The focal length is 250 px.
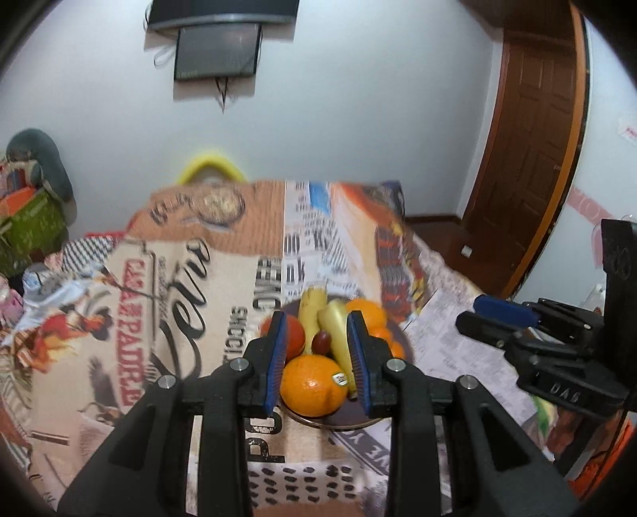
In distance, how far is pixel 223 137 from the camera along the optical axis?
1074 millimetres

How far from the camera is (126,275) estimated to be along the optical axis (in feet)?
1.000

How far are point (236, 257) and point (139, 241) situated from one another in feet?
0.655

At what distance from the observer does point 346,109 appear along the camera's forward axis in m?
1.208

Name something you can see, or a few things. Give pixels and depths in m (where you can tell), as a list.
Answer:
- patterned tablecloth (178, 278): 0.313 m
- red round fruit (294, 334)
- brown door (537, 139)
- wall screen (217, 52)
- small dark red fruit (322, 341): 0.248 m
- dark plate (358, 422): 0.205 m

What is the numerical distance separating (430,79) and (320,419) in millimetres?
1850

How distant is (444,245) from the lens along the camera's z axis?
1.743 meters

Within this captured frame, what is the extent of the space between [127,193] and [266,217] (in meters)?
1.077

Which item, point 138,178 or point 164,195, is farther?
point 138,178

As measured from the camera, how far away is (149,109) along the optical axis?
0.819 meters

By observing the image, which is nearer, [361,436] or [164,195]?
[361,436]

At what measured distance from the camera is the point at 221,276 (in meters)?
0.373

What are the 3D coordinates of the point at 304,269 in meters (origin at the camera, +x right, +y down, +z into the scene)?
(-0.025, 0.023, 0.416)

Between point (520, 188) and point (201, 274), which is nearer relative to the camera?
point (201, 274)

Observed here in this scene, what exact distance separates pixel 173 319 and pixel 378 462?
292 millimetres

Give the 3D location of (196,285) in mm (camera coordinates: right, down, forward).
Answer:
(-184, 44, 333)

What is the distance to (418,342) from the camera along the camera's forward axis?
1.039 ft

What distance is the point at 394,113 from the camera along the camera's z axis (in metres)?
1.309
